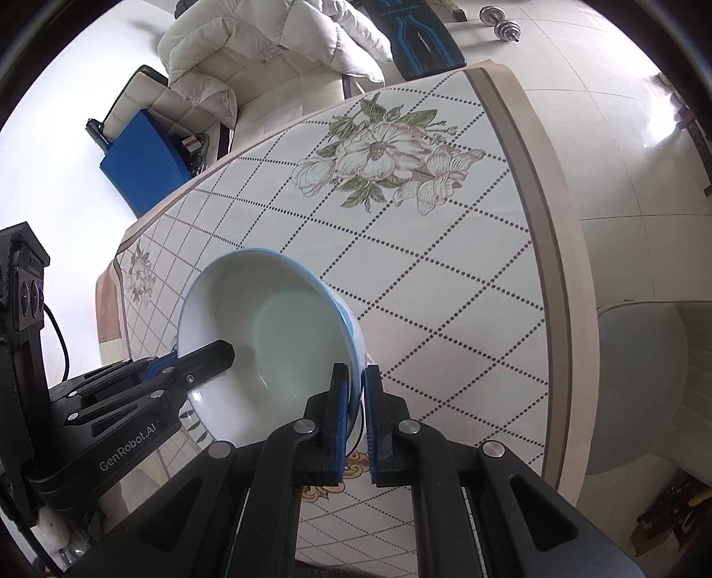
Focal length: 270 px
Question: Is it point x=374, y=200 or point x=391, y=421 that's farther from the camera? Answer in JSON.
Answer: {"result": "point x=374, y=200"}

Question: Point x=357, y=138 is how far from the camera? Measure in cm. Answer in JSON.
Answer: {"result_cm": 24.8}

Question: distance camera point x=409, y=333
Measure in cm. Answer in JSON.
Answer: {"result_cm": 24.0}

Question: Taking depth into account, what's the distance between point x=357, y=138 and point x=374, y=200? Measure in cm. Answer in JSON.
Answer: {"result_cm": 7.5}

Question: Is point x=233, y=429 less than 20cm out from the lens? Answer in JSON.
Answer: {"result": true}

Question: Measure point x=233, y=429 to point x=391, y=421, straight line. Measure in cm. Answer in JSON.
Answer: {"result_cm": 11.2}

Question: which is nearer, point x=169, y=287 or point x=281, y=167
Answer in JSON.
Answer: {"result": "point x=281, y=167"}

